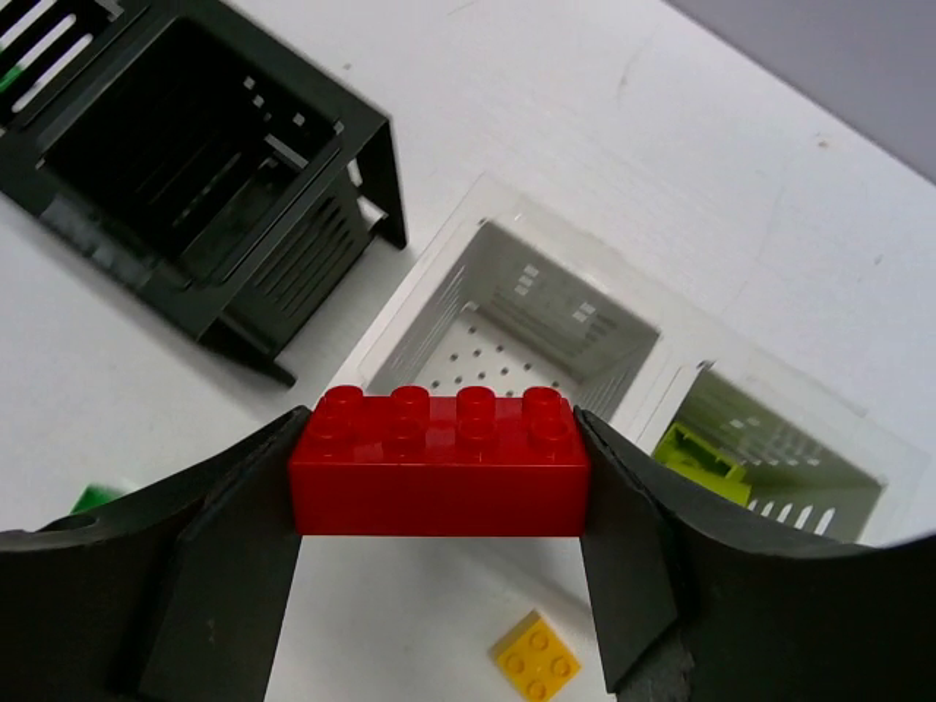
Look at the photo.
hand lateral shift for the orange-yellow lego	Right: 4 cm
